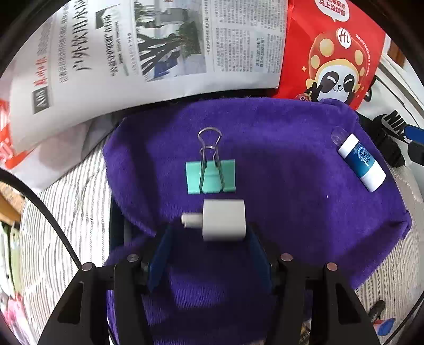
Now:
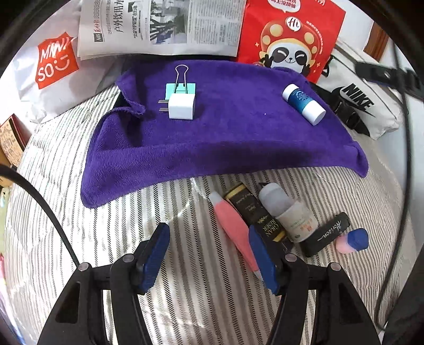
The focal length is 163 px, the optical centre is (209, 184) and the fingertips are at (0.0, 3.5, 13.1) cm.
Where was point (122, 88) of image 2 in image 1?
[114, 185]
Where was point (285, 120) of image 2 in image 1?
[345, 195]
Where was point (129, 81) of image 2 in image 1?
[122, 164]
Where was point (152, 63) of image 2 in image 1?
[153, 110]
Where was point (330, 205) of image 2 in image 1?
[373, 296]
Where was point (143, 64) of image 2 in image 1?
[138, 113]
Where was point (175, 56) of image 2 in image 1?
[190, 97]
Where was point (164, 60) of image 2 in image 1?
[171, 104]
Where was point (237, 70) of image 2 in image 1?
[282, 113]
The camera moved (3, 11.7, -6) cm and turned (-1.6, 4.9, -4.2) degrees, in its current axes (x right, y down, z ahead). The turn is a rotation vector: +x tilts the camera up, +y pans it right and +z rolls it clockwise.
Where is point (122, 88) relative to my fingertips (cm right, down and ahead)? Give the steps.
Same point in image 1: (114, 185)
Lens distortion: too large to triangulate
Depth by eye ≈ 16.3 cm
Right of the camera ≈ -11.3 cm
Down from the camera ≈ -12.5 cm
Offset = (right, down, depth) − fingertips = (-11.3, -12.5, 16.3) − (0.0, 3.5, 13.1) = (-11.3, -16.0, 3.2) cm
Is that point where the fingertips would close? no
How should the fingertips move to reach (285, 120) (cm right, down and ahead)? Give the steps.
Same point in image 1: (345, 195)
Lens distortion: too large to triangulate
Depth by eye ≈ 20.9 cm
Right of the camera ≈ 11.4 cm
Down from the camera ≈ -9.5 cm
Offset = (right, down, depth) − fingertips = (11.4, -9.5, 20.9) − (0.0, 3.5, 13.1) = (11.4, -13.0, 7.8) cm
Is that point where the fingertips would close? no
